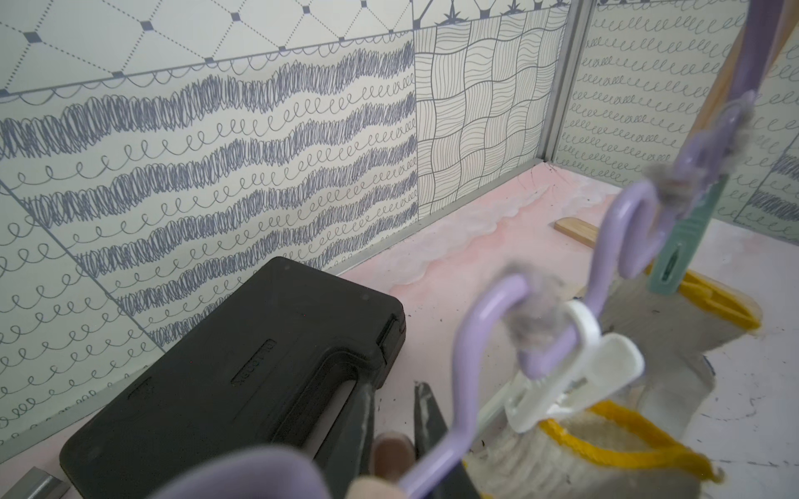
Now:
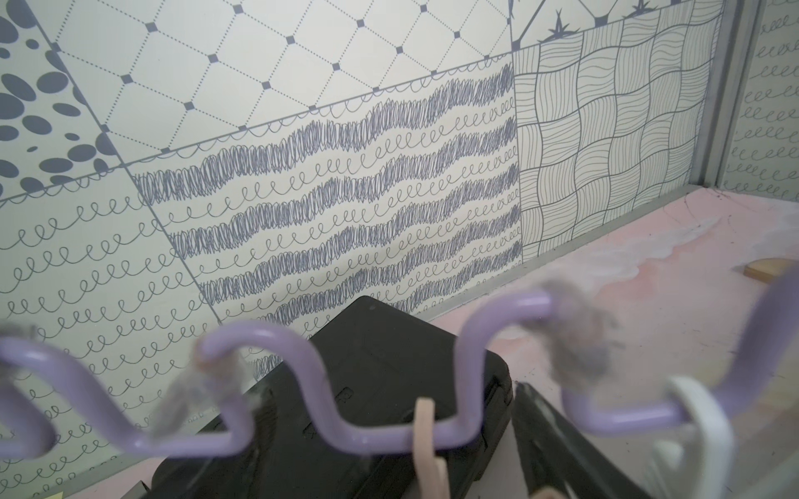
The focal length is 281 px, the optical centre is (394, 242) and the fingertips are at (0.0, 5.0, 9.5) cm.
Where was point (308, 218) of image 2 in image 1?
[211, 181]
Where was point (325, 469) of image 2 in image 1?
[254, 407]
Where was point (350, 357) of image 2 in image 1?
[268, 313]
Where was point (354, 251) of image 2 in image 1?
[265, 214]
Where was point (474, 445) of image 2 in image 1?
[377, 363]
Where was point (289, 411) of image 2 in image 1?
[212, 368]
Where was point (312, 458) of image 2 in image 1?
[242, 401]
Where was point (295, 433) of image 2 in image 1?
[223, 383]
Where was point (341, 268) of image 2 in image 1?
[251, 230]
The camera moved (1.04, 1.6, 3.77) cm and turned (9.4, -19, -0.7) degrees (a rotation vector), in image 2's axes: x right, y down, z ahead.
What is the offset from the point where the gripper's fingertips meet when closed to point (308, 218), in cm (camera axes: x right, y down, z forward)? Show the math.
Same point in image 1: (211, 181)
Lens distortion: small
With the camera's turn undone = (211, 181) rotated by (-9.4, 19, 0.7) degrees = (326, 232)
Parallax in x = 326 - 308 = 18 px
Pixels from centre = 326 - 394 = -68 px
Depth = (focal length × move right - pixels from centre × move ahead) / parallax = (281 × 1.04 - (-68) × 3.77) / 18 = (292.24 - (-256.36)) / 18 = 548.6 / 18 = 30.5 cm
Right of the camera = (x - centre x) × depth / focal length = (308 - 394) × 30.5 / 281 = -9.3 cm
Down from the camera = (y - centre y) × depth / focal length = (218 - 242) × 30.5 / 281 = -2.6 cm
From the fingertips = (right, down, depth) - fingertips = (-9.3, -2.6, 30.5) - (0.0, 5.0, 9.5) = (-9.3, -7.6, 21.0) cm
Would the fingertips close on that exact spot? no
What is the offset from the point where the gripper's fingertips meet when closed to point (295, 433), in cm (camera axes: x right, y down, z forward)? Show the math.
Same point in image 1: (223, 383)
Lens distortion: small
With the camera's turn undone = (223, 383) rotated by (-9.4, 19, 0.7) degrees = (321, 420)
Parallax in x = 321 - 295 = 26 px
Pixels from centre = 321 - 394 = -73 px
Depth = (focal length × move right - pixels from centre × move ahead) / parallax = (281 × 1.04 - (-73) × 3.77) / 26 = (292.24 - (-275.21)) / 26 = 567.45 / 26 = 21.8 cm
Right of the camera ≈ -7.7 cm
Down from the camera ≈ 13.9 cm
From the fingertips = (right, down, depth) - fingertips = (-7.7, 13.9, 21.8) - (0.0, 5.0, 9.5) = (-7.7, 8.9, 12.3) cm
Would the fingertips close on that exact spot? no
